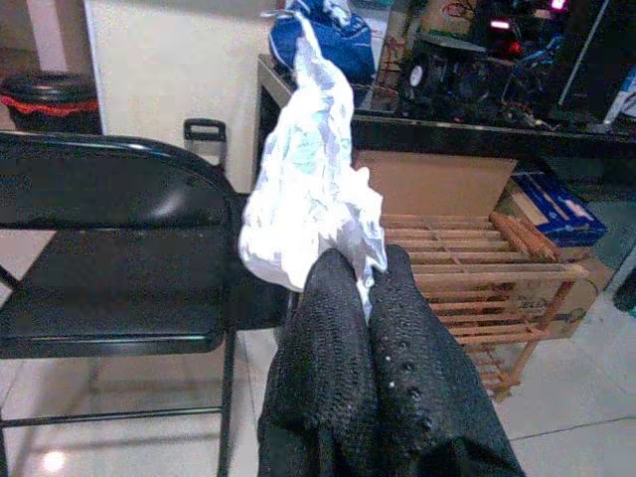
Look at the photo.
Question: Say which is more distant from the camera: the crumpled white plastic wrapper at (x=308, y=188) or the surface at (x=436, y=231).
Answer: surface at (x=436, y=231)

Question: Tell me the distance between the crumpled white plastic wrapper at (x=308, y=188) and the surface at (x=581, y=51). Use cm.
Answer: 102.1

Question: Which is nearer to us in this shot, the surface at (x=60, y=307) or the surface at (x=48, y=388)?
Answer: surface at (x=60, y=307)

